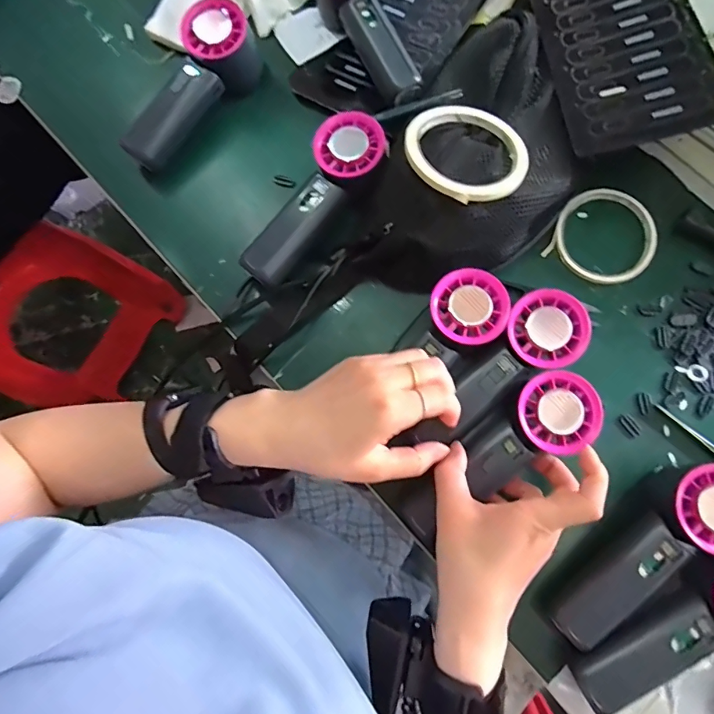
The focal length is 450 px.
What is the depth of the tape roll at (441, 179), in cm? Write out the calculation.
Opposite edges: (404, 154), (528, 154)
Physical size: about 9.6 cm
Size in pixels = 528 - 404 = 124 px
Depth = focal length * physical size / size in pixels = 450 * 9.6 / 124 = 34.8 cm
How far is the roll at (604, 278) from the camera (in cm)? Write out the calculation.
Opposite edges: (559, 213), (652, 260)
Physical size: about 9.1 cm
Size in pixels = sqrt((652 - 559)^2 + (260 - 213)^2) = 104 px
Depth = focal length * physical size / size in pixels = 450 * 9.1 / 104 = 39.4 cm
